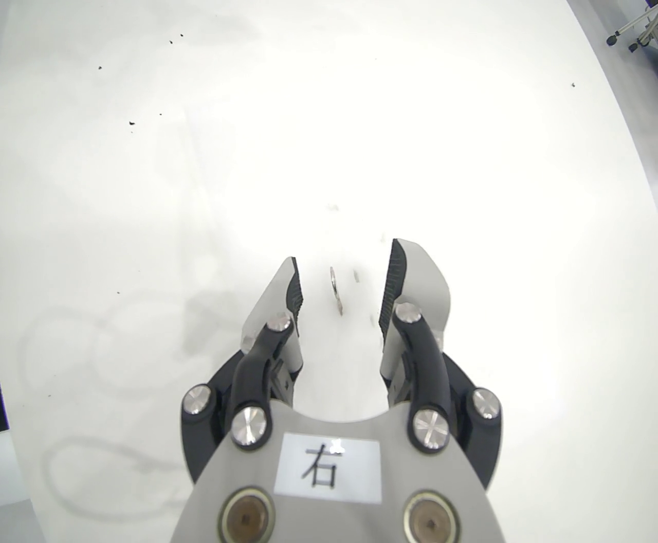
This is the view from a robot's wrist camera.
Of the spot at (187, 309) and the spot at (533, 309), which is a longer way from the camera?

The spot at (533, 309)

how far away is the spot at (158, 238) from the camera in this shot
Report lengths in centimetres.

15.5 cm

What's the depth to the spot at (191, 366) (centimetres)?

14.7 cm

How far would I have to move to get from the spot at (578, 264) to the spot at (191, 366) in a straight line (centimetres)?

30.5 cm

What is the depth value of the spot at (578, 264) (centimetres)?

19.1 cm

